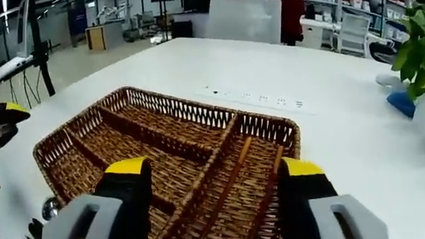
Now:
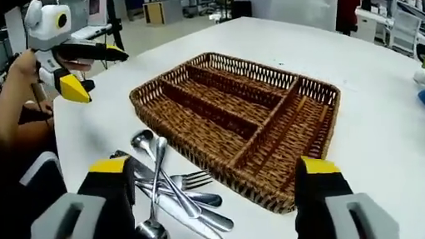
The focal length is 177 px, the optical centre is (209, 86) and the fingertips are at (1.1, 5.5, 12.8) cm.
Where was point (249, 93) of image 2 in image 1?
[170, 145]
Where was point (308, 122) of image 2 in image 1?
[257, 176]
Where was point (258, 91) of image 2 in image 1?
[179, 143]
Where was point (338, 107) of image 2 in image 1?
[298, 144]
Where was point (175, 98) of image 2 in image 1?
[85, 153]
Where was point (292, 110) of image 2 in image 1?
[232, 161]
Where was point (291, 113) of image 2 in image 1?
[231, 167]
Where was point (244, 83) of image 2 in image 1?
[164, 130]
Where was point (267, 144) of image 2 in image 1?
[198, 220]
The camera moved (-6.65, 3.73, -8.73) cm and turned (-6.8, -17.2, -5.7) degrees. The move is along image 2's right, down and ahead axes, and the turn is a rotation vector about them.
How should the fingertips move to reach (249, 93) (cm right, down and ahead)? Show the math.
Same point in image 1: (170, 145)
Lens distortion: too large to triangulate
Estimated depth ≈ 34.0 cm
Right of the camera = (x - centre x) * depth / focal length = (249 - 209) * 34.0 / 177 = 7.7 cm
Down from the camera = (y - centre y) * depth / focal length = (93 - 86) * 34.0 / 177 = 1.3 cm
Offset = (right, down, depth) - fingertips = (7.7, 1.3, 34.0) - (1.1, 5.5, 12.8) = (6.6, -4.2, 21.2) cm
Between the fingers? no
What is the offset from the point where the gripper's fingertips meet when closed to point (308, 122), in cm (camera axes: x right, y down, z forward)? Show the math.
Same point in image 1: (257, 176)
Lens distortion: too large to triangulate
Estimated depth ≈ 27.7 cm
Right of the camera ≈ 17.7 cm
Down from the camera ≈ 6.4 cm
Offset = (right, down, depth) - fingertips = (17.7, 6.4, 27.7) - (1.1, 5.5, 12.8) = (16.6, 0.9, 14.9) cm
Between the fingers? no
